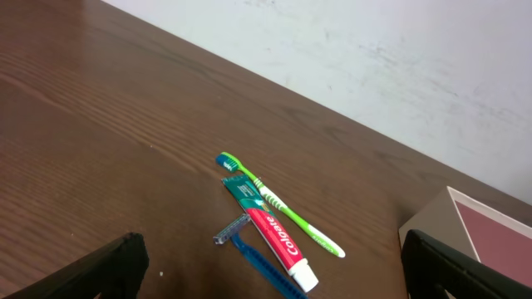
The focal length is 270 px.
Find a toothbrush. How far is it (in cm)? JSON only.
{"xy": [226, 160], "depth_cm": 33.2}
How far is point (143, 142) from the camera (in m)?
0.317
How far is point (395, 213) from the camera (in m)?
0.396
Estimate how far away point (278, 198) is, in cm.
31.5
